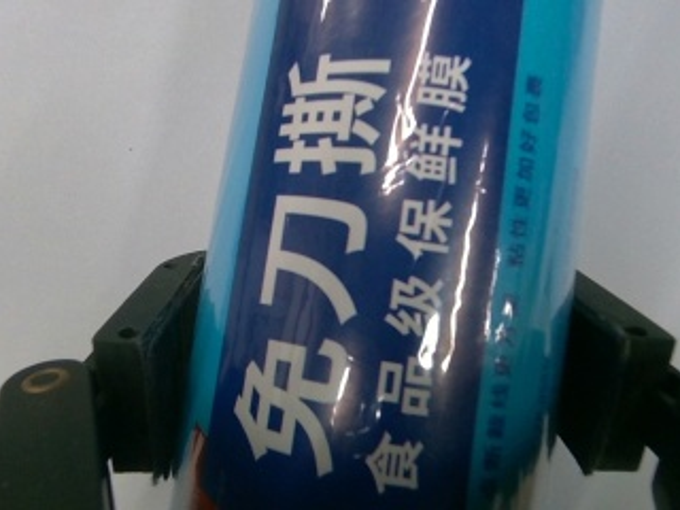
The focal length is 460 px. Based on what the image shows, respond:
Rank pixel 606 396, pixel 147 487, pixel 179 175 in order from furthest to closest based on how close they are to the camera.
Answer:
pixel 179 175, pixel 147 487, pixel 606 396

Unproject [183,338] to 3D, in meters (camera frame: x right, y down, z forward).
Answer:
(-0.026, 0.014, 0.074)

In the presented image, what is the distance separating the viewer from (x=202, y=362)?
0.057 meters

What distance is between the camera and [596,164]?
114mm

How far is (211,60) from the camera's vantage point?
4.59 inches

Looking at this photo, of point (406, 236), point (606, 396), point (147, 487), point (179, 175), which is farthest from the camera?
point (179, 175)

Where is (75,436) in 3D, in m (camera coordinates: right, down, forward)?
(-0.031, 0.021, 0.052)

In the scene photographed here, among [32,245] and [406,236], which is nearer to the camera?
[406,236]

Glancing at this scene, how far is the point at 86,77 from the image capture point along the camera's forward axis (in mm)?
117

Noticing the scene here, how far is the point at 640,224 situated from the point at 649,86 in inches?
1.32

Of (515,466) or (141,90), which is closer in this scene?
(515,466)

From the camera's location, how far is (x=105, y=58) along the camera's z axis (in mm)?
117

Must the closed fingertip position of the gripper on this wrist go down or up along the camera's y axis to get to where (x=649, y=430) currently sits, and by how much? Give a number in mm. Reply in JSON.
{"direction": "down", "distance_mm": 18}

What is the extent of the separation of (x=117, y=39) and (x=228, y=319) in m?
0.101

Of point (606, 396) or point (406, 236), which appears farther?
point (606, 396)

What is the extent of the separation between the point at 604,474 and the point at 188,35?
138 millimetres

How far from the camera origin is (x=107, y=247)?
0.371ft

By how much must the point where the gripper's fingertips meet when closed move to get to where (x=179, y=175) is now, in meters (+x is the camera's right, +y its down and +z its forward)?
(-0.043, -0.028, 0.001)

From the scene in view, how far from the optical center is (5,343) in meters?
0.112

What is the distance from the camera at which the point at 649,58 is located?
0.378ft

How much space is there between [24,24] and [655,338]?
6.17 inches

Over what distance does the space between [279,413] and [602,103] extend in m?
0.110

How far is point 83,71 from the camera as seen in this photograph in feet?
0.383

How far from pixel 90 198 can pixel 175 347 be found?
0.064 metres

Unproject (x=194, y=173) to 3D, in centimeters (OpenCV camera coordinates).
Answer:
(-3.7, -2.1, 11.4)

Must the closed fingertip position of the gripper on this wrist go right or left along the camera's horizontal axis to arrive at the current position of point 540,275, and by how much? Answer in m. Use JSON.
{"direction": "right", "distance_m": 0.020}

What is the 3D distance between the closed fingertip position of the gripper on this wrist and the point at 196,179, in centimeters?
4.7
